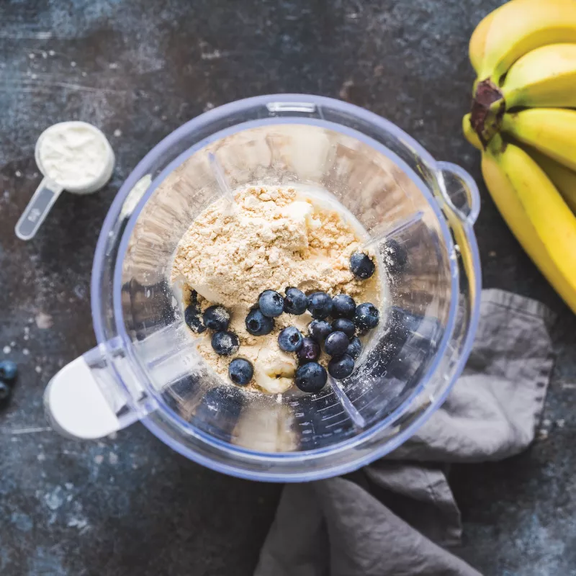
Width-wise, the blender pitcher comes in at 7.3 inches.
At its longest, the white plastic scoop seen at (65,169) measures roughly 2.8 inches.
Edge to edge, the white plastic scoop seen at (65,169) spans 1.6 inches.
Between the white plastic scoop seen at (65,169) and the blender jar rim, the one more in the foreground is the blender jar rim.
